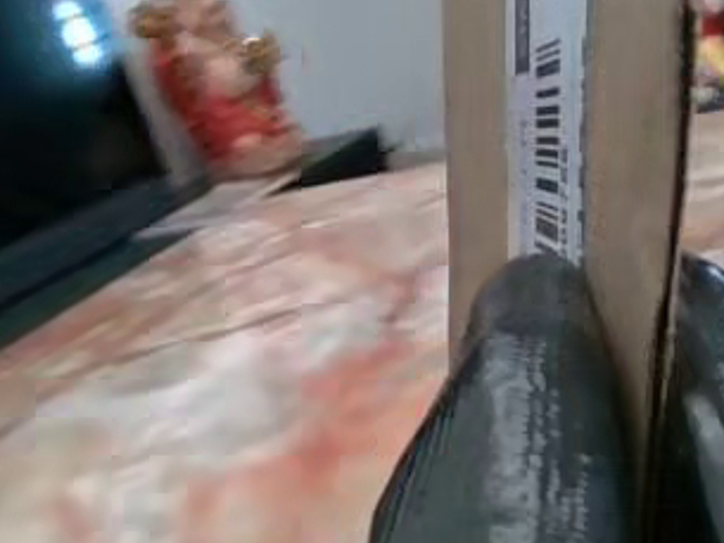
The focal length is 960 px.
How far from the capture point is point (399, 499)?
0.217ft

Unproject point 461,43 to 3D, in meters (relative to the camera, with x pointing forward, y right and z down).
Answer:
(0.167, 0.017, -0.039)

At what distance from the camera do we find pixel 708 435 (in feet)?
0.209

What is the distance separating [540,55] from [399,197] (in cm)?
69.1

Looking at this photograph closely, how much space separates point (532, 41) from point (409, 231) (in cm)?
57.9

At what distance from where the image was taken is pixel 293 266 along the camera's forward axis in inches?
27.98

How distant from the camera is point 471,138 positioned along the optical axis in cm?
16.6

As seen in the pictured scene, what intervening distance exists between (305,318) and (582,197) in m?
0.494

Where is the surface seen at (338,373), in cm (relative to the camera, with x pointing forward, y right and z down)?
(48.8, -1.2, 5.2)

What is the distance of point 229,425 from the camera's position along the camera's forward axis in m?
0.469

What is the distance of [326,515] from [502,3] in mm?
260

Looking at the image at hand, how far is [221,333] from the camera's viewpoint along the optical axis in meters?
0.615

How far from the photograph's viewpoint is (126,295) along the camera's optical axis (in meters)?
0.793

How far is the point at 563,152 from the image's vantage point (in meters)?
0.109

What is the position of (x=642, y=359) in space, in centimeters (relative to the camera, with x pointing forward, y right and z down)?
(7.1, 2.1, 0.7)

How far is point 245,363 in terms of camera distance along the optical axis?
1.782 ft
